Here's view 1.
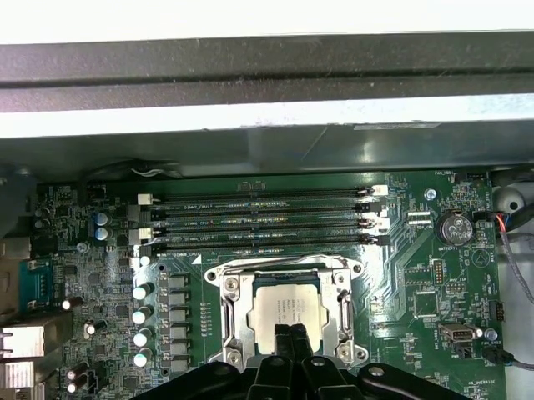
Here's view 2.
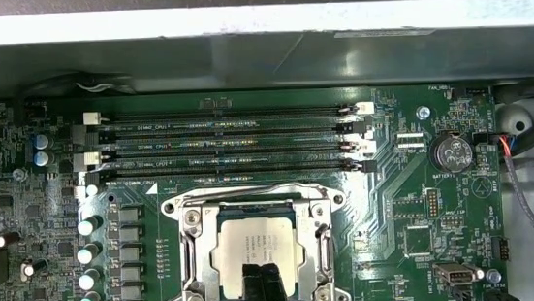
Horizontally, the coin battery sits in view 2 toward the right.
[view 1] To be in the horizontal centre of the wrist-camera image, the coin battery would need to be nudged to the left.
